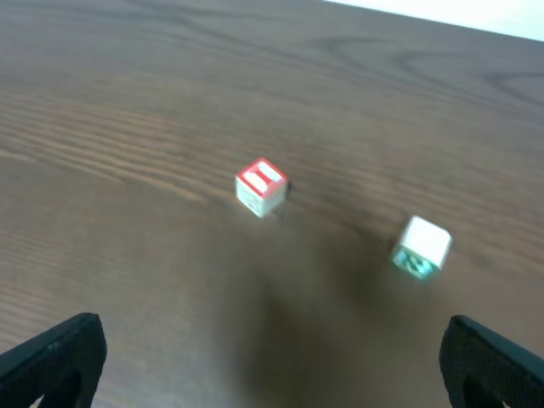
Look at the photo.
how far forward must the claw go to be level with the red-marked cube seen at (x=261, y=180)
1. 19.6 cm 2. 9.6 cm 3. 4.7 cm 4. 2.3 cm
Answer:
1. 19.6 cm
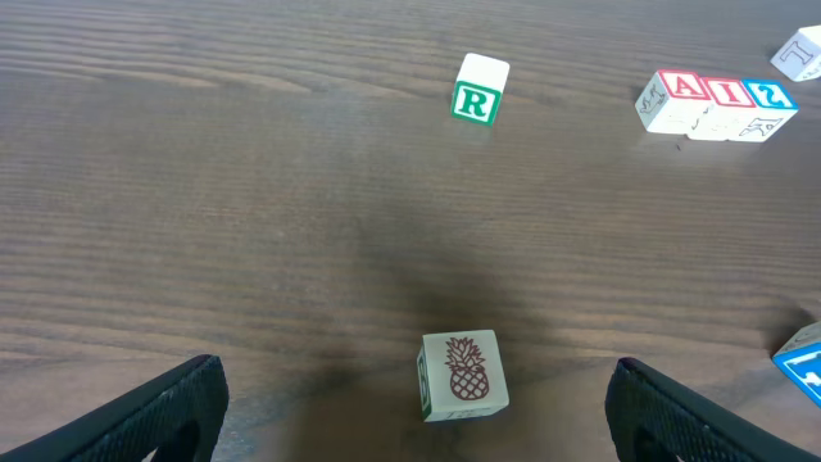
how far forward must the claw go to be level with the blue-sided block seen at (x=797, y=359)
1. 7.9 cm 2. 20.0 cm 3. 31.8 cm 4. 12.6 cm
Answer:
1. 7.9 cm
